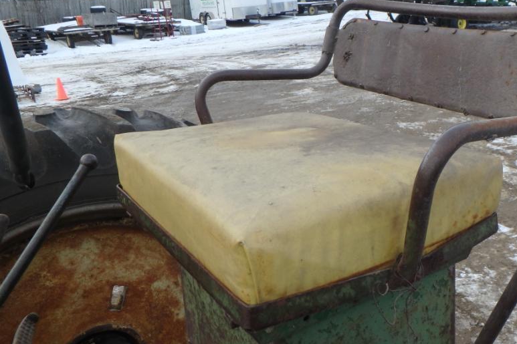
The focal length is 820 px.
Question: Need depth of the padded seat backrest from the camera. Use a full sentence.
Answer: The camera is separated from the padded seat backrest by 145 cm.

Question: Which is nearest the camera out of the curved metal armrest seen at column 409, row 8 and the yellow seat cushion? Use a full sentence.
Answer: For the curved metal armrest seen at column 409, row 8 versus the yellow seat cushion, closer to the camera is the yellow seat cushion.

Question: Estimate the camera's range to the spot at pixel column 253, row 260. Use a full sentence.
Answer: The camera sees the spot at pixel column 253, row 260 at a depth of 100 cm.

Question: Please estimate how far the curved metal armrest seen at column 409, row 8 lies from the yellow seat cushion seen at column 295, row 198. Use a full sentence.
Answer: The curved metal armrest seen at column 409, row 8 and the yellow seat cushion seen at column 295, row 198 are 55 cm apart.

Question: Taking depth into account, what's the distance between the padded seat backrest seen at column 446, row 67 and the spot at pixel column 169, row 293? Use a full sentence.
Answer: Measured point to point, the padded seat backrest seen at column 446, row 67 and the spot at pixel column 169, row 293 are 67 cm apart.

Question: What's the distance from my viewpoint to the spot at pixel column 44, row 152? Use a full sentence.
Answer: Relative to the camera, the spot at pixel column 44, row 152 sits at a depth of 146 cm.

